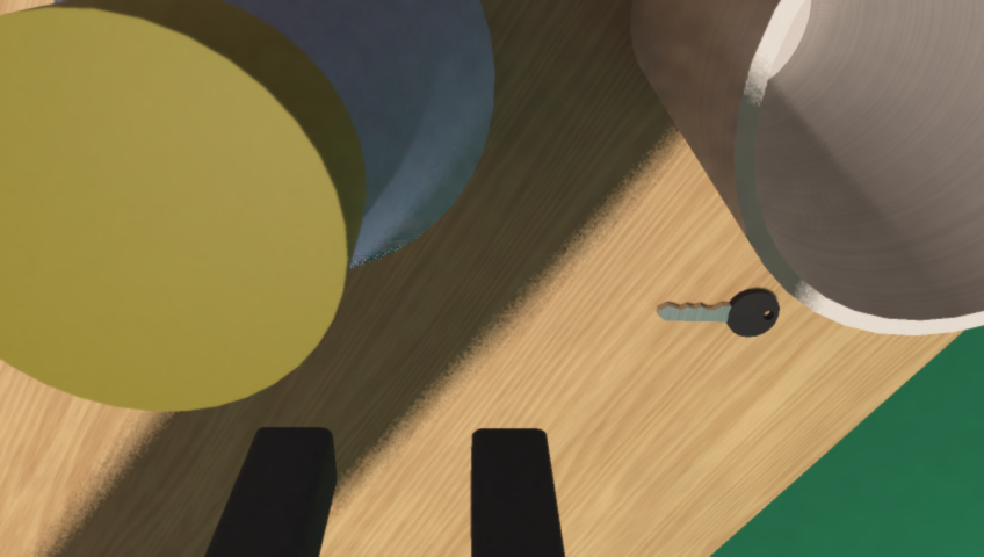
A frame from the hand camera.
approach-axis distance from fingertips to the key seen at [732, 312] - 11.3 centimeters
planar end effector move to the bottle seen at [218, 179] - left: 0.4 centimeters / up: 6.8 centimeters
the cup seen at [838, 144] horizontal offset from tool tip - right: 10.3 centimeters
lens-to-bottle seen at [218, 179] distance - 4.4 centimeters
the key seen at [732, 312] lateral side vs the fingertips - right
the cup seen at [838, 144] depth estimate - 16.5 centimeters
shift to point the gripper at the point at [232, 468] - left: 8.4 centimeters / down: 10.9 centimeters
the point at [830, 422] offset from the gripper tips along pointing direction - 11.9 centimeters
